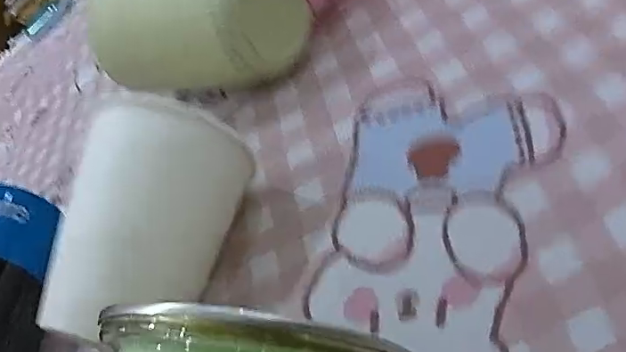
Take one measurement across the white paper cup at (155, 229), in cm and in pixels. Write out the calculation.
Physical size ≈ 5.8 cm
Edges: (69, 202), (219, 249)
Apparent size = √((219 − 69)² + (249 − 202)²) = 157 px
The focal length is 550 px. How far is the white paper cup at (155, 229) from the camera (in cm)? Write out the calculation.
Distance = focal length × physical size / apparent size = 550 × 5.8 / 157 = 20.3 cm
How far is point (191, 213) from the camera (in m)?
0.19
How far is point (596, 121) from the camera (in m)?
0.15
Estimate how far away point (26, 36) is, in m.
0.74
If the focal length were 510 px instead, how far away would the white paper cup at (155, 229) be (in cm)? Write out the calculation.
Distance = focal length × physical size / apparent size = 510 × 5.8 / 157 = 18.8 cm
